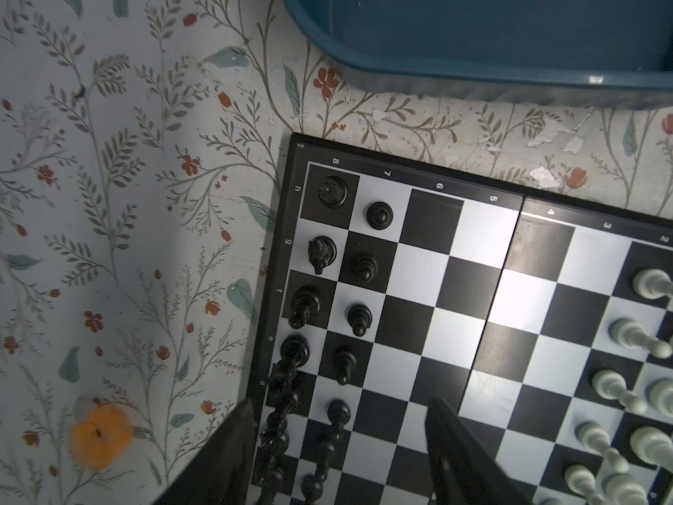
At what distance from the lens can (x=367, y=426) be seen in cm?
19.5

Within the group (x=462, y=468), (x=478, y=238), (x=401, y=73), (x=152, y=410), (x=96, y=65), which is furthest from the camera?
(x=152, y=410)

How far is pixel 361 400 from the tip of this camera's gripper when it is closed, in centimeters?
10.9

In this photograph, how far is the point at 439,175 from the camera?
16.6cm

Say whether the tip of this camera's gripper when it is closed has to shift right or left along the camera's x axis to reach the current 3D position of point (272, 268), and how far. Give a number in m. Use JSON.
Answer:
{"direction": "left", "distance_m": 0.042}

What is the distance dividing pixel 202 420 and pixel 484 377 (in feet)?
0.70

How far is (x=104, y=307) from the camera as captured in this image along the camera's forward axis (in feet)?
0.73

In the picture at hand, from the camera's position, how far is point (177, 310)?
0.708 ft

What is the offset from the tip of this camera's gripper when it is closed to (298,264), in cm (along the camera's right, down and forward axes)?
(-2.4, -4.4, 8.9)

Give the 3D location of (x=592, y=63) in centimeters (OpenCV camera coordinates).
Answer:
(14.6, -10.1, 16.0)

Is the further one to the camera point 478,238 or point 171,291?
point 171,291

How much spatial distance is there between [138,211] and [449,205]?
0.705 feet

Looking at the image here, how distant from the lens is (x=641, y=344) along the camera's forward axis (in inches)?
6.05

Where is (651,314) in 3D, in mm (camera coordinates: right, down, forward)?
(185, 34, 164)

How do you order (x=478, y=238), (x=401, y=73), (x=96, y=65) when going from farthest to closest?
(x=96, y=65) > (x=478, y=238) > (x=401, y=73)

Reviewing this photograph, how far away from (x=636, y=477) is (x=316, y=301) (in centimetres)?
23.0

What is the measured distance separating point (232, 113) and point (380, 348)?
0.577 feet

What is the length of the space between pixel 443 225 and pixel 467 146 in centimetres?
5.0

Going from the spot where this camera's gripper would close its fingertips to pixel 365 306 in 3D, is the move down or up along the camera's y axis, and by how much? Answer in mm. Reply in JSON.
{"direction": "up", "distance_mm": 19}

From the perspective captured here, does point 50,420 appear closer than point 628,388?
No

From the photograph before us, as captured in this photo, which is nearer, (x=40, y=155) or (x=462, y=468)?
(x=462, y=468)

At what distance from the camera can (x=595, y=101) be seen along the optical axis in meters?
0.15

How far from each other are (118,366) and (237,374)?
0.10 metres

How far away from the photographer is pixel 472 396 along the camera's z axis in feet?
0.60

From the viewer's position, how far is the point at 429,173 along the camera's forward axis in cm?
16.6

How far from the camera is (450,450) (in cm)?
7.4

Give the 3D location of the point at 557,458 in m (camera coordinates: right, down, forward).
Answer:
(0.145, 0.126, 0.183)
